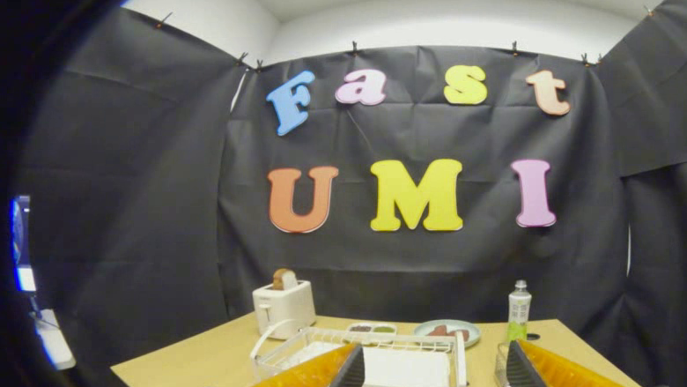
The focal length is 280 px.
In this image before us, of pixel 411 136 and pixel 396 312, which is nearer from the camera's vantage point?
pixel 396 312

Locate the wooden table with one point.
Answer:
(183, 368)

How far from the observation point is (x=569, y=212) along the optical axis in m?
0.819

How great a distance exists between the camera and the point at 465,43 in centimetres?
113.2

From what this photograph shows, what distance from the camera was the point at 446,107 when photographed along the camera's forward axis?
3.536ft

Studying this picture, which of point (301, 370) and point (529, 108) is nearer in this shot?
point (301, 370)

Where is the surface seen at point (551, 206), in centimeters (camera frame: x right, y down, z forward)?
(76.0, 3.3, 84.7)

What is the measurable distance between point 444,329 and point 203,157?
48.92 inches

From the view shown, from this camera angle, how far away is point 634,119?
2.038ft

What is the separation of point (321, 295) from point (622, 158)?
1415mm

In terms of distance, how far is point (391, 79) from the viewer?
1.182 metres

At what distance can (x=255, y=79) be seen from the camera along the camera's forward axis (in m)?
1.395

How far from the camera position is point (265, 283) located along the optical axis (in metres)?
1.132

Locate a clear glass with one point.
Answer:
(502,368)

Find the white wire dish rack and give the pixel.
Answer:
(386, 350)

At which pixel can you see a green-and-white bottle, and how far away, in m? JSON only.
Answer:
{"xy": [518, 311], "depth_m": 0.545}

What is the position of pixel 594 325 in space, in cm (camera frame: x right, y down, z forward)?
(94.4, 58.3, 66.0)

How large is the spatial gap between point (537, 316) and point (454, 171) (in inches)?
28.67

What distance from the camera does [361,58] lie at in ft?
4.123

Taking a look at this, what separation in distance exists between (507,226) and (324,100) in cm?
100.2

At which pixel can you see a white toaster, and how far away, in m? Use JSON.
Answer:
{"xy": [283, 308], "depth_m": 0.731}

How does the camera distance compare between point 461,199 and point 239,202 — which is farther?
point 239,202
